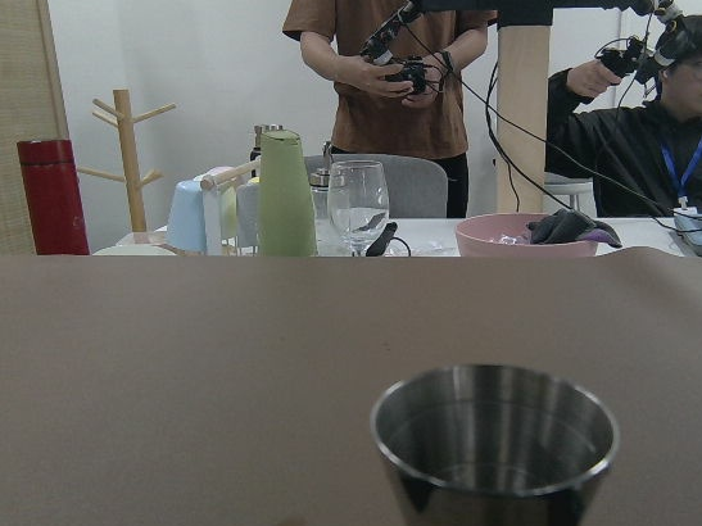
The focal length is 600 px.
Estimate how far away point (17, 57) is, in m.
1.530
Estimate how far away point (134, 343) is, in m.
0.444
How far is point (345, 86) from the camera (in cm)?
161.7
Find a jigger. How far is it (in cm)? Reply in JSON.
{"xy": [497, 452], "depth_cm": 14.0}
